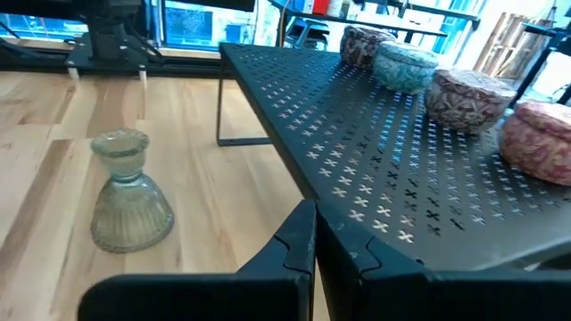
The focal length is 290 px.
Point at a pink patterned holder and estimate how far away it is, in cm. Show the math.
Location: (536, 129)
Edge pixels: (535, 102), (535, 176)
Span in pixels = 176 - 102 = 74 px
True span ~ 4.9 cm
Distance from the camera = focal length * true span / span in pixels = 290 * 4.9 / 74 = 19.2 cm
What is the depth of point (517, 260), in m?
0.13
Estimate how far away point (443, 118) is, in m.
0.23
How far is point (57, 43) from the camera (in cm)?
57.7
